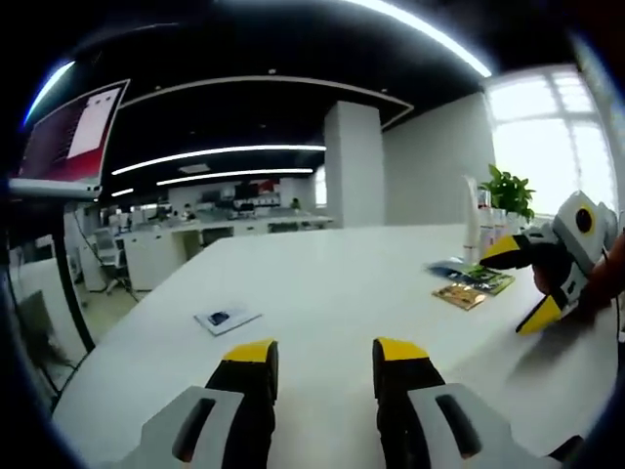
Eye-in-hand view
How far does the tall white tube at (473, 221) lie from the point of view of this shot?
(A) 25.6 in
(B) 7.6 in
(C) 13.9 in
C
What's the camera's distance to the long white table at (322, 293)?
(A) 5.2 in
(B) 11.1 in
B
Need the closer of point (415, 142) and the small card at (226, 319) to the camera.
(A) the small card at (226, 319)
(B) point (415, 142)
A
